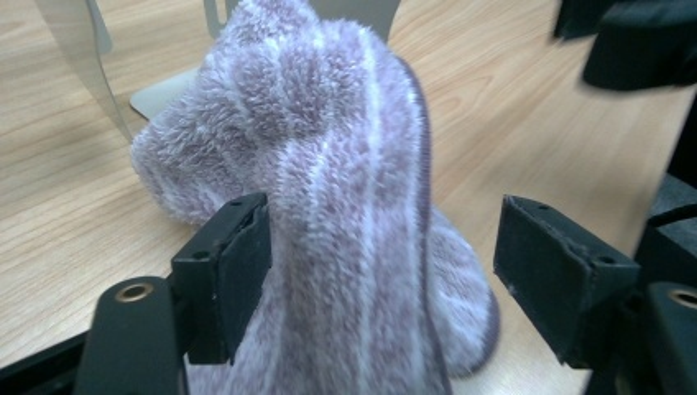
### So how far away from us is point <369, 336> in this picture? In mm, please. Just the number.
98

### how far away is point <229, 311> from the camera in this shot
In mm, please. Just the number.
70

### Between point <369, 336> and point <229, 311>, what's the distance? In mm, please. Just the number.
43

